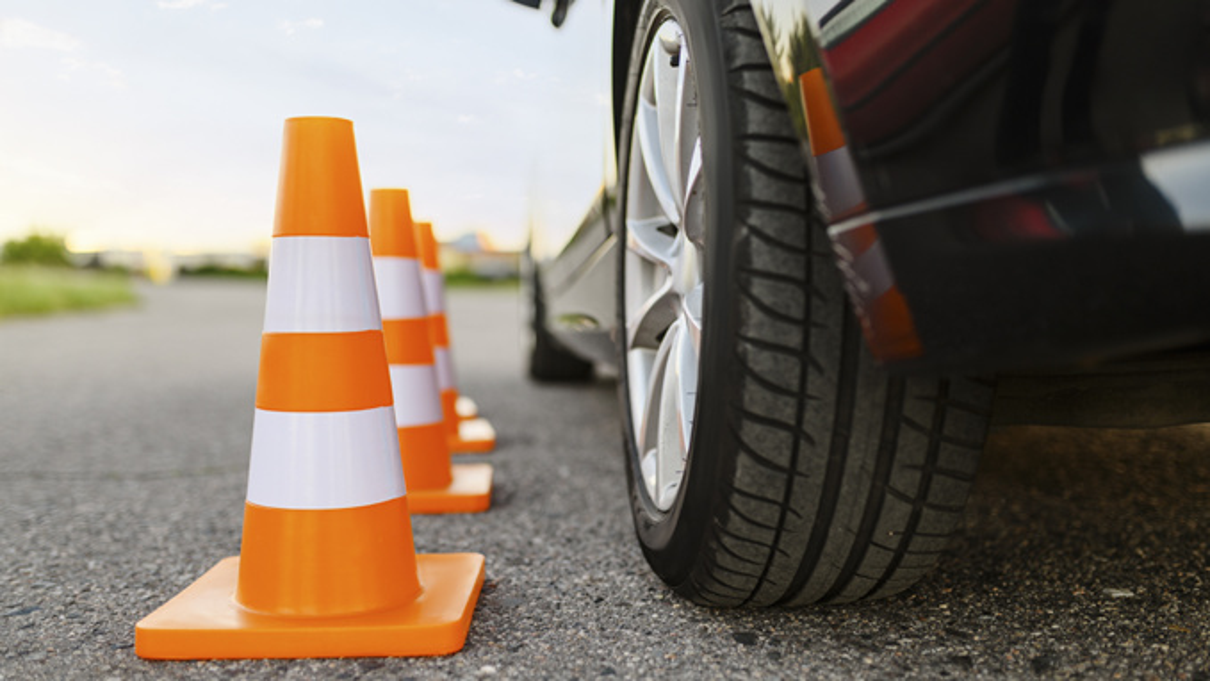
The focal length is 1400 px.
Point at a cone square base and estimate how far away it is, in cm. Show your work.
Position in the image: (316, 635)
Edges: (134, 635), (473, 610)
Span in the image = sqrt((473 - 134)**2 + (635 - 610)**2) = 340 px
True span ~ 30.4 cm
Depth = focal length * true span / span in the image = 1400 * 30.4 / 340 = 125.2 cm
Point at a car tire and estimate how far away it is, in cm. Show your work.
Position in the image: (547, 346)
Edges: (530, 268), (565, 382)
Span in the image = sqrt((565 - 530)**2 + (382 - 268)**2) = 119 px
True span ~ 29.5 cm
Depth = focal length * true span / span in the image = 1400 * 29.5 / 119 = 347.1 cm
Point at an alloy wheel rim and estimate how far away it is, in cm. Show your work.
Position in the image: (665, 264)
Edges: (662, 510), (669, 18)
Span in the image = sqrt((669 - 662)**2 + (510 - 18)**2) = 492 px
True span ~ 49.7 cm
Depth = focal length * true span / span in the image = 1400 * 49.7 / 492 = 141.4 cm
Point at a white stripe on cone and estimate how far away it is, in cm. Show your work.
Position in the image: (325, 459)
Edges: (250, 462), (398, 457)
Span in the image = sqrt((398 - 250)**2 + (462 - 457)**2) = 148 px
True span ~ 13.8 cm
Depth = focal length * true span / span in the image = 1400 * 13.8 / 148 = 130.5 cm
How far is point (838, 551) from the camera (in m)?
1.218
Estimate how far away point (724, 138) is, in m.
1.148
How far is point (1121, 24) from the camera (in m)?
0.937
